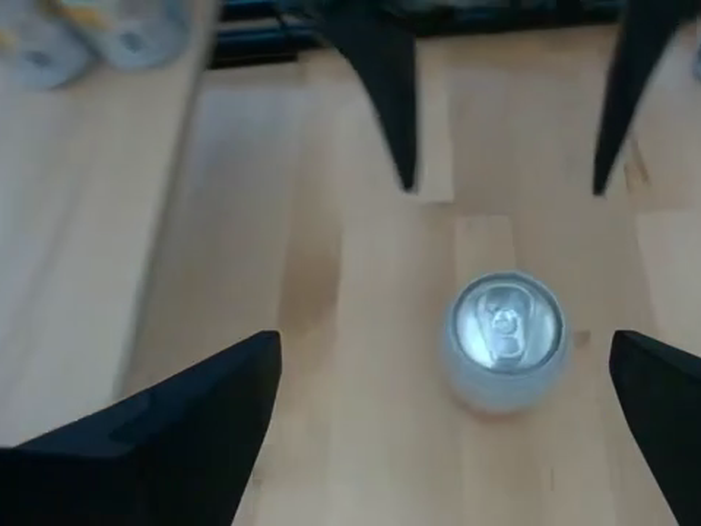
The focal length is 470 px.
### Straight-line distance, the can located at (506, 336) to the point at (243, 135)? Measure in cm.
34.3

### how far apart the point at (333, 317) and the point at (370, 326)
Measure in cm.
3.0

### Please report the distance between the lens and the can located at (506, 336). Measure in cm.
22.0

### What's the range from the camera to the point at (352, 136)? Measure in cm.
44.0

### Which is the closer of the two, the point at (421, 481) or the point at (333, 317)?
point at (421, 481)

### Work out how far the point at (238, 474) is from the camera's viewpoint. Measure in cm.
8.9

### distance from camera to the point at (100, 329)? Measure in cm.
24.0

